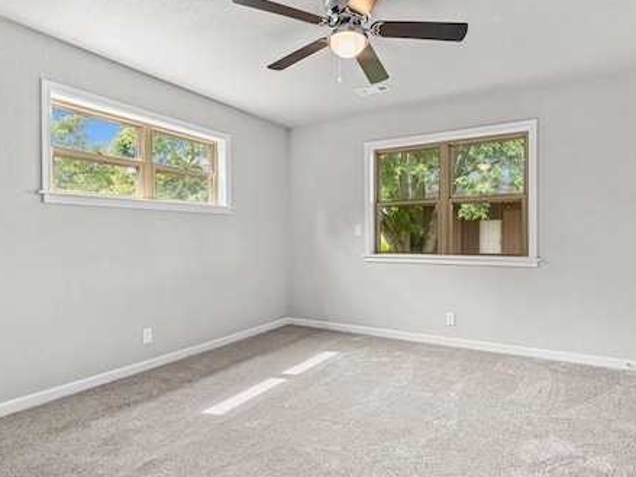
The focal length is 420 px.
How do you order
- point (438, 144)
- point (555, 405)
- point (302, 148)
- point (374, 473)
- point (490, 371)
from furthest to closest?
point (302, 148) → point (438, 144) → point (490, 371) → point (555, 405) → point (374, 473)

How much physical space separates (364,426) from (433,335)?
213 centimetres

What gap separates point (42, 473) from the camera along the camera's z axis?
82.4 inches

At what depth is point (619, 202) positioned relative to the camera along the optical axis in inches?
141

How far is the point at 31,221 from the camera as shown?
9.63ft

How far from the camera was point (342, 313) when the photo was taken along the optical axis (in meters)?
5.09

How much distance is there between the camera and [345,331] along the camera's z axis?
504 centimetres

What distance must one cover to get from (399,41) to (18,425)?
3.54 meters

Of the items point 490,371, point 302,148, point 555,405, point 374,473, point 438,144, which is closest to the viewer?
point 374,473

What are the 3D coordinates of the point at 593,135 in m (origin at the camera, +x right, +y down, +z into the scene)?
(2.42, -0.90, 3.68)

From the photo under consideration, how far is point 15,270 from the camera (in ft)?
9.34

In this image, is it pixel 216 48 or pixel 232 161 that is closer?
pixel 216 48

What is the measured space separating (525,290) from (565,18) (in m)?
2.35

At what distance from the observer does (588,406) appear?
2.79 metres

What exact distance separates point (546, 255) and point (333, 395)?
2.39 metres

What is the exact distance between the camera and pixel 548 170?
389cm

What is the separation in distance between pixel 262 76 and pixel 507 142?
2472mm

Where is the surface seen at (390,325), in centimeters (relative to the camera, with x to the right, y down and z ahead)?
(82, 98, 476)

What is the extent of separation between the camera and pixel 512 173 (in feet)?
13.7

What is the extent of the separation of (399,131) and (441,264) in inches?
60.6

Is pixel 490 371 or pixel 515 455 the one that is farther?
pixel 490 371

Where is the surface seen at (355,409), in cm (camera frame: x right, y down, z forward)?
(25, 114, 281)

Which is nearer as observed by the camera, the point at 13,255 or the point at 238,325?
the point at 13,255
